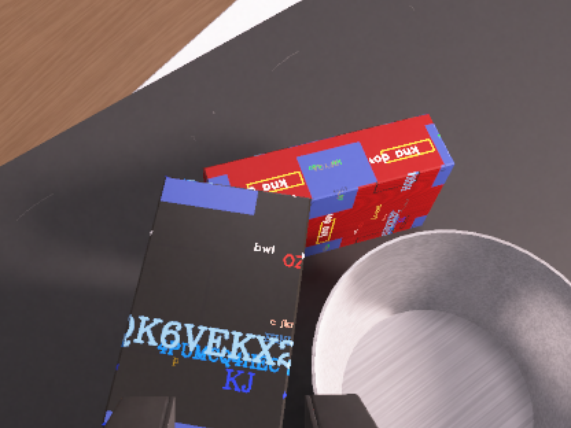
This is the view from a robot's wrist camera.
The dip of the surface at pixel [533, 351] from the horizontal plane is 65 degrees.
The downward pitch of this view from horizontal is 63 degrees.
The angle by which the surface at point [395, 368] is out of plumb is 90 degrees.
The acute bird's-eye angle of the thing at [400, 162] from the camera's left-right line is 18 degrees.
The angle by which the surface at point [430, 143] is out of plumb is 90 degrees.
